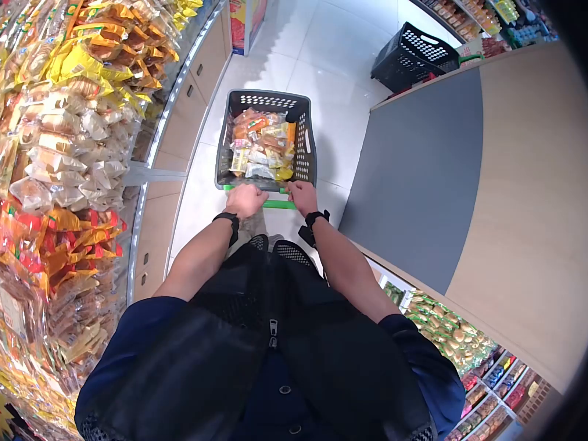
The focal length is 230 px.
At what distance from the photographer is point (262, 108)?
3.399 ft

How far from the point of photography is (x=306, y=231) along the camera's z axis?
606 millimetres

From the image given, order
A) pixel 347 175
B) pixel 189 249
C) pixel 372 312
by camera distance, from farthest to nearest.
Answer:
pixel 347 175 → pixel 189 249 → pixel 372 312

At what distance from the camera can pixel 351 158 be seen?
58.39 inches

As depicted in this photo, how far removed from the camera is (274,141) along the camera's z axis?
103.8 cm

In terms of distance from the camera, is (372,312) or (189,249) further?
(189,249)

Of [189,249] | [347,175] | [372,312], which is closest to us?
[372,312]

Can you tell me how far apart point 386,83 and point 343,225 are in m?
1.152

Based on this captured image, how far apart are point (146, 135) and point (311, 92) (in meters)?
1.148

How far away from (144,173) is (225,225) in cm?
46.4

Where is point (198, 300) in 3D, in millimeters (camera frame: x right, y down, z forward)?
(-117, 101, 251)

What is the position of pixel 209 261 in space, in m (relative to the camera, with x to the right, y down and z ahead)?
(-0.139, 0.069, 0.352)

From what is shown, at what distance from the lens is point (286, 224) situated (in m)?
1.510

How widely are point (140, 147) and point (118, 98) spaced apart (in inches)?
9.91

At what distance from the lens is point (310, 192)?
623 mm

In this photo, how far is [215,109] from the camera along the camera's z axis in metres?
1.222

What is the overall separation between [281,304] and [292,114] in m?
1.016

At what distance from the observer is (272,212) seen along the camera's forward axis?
1.463m

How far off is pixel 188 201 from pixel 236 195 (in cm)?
88.9

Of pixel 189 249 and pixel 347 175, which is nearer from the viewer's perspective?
pixel 189 249

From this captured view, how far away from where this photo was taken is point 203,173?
125.2cm

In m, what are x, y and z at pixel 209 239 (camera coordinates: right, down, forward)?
(-0.149, 0.035, 0.384)
